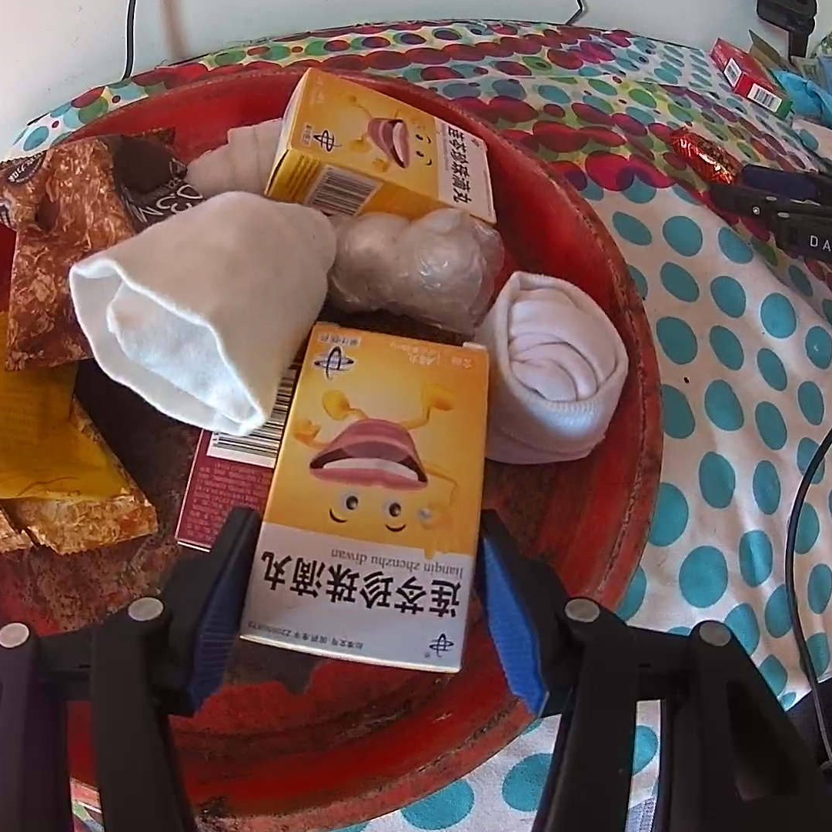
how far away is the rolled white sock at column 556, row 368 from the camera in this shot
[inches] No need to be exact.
5 in.
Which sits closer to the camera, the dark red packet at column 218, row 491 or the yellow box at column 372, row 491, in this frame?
The yellow box.
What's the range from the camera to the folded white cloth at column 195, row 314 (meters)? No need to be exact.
0.10 m.
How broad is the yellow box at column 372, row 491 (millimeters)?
49 mm.
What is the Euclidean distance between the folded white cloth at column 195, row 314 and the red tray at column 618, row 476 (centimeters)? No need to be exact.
13 cm.
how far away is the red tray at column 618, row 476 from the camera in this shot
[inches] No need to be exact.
5 in.
